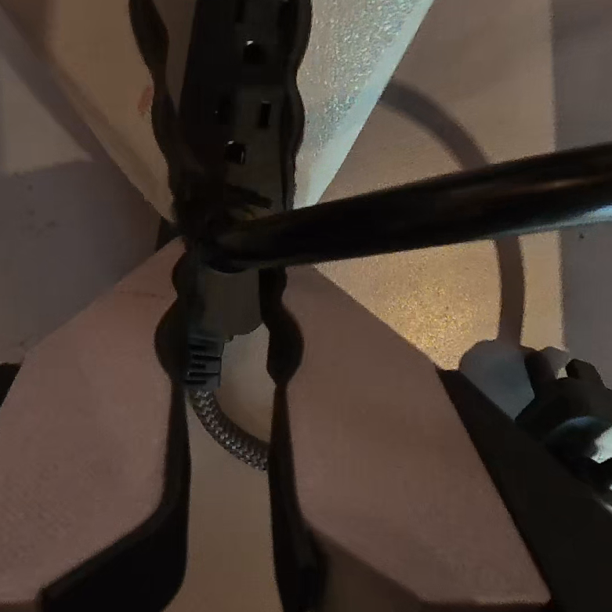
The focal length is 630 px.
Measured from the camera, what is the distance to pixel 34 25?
0.10 m

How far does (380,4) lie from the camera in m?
0.10

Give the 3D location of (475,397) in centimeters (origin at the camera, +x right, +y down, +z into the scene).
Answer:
(2.3, 1.3, 9.4)

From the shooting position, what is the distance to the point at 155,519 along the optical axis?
0.230 feet

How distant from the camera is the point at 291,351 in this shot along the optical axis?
0.10m

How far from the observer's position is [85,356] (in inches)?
3.70

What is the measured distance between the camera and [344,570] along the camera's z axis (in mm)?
69

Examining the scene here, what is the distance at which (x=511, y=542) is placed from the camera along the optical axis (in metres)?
0.07

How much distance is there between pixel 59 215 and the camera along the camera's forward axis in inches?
8.16

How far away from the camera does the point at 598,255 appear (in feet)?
0.78
